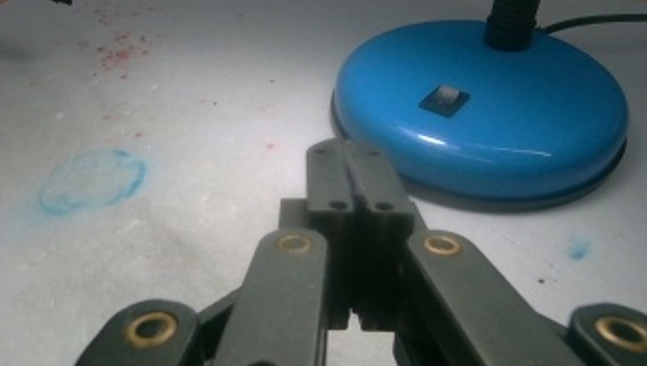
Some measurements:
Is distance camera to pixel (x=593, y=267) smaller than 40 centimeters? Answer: Yes.
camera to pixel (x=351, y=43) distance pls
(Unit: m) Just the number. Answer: 0.296
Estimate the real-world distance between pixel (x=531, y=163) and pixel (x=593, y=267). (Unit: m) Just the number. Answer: 0.043
